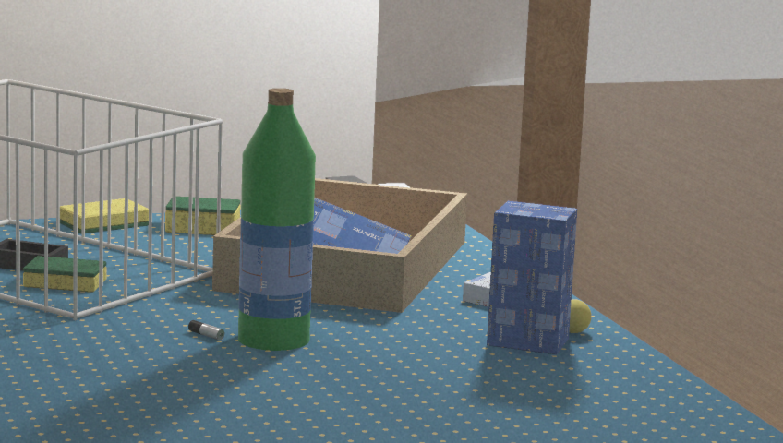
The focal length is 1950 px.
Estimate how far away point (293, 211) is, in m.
2.321
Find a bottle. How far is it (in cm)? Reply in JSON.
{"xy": [276, 231], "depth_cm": 232.2}
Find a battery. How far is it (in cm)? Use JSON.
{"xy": [206, 329], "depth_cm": 239.3}
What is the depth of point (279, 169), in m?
2.304
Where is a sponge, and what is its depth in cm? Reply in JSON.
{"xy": [205, 214], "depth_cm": 286.2}
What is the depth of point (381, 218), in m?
2.901
